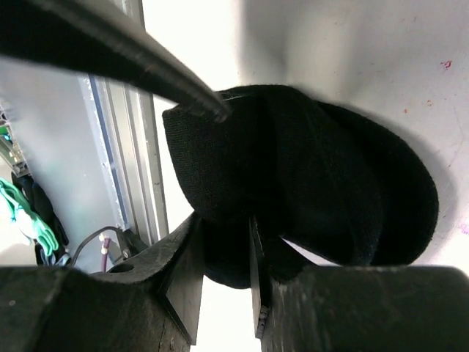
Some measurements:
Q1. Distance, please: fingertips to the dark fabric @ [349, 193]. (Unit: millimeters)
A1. The dark fabric @ [349, 193] is 67 millimeters away.

